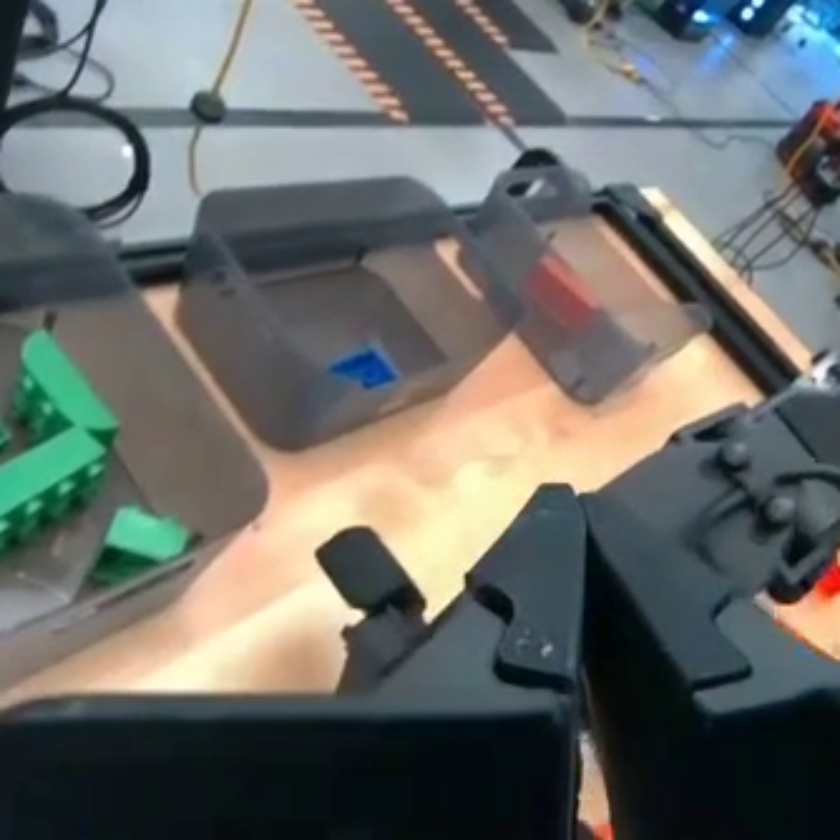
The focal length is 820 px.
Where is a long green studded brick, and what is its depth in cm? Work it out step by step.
Location: (59, 403)
Edges: (25, 426), (83, 378)
Apparent span = sqrt((83 - 25)**2 + (426 - 378)**2) = 75 px
Real span ~ 3.5 cm
Depth = focal length * real span / apparent span = 820 * 3.5 / 75 = 38.3 cm
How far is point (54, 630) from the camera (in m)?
0.301
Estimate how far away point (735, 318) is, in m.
0.915
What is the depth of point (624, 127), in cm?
370.3
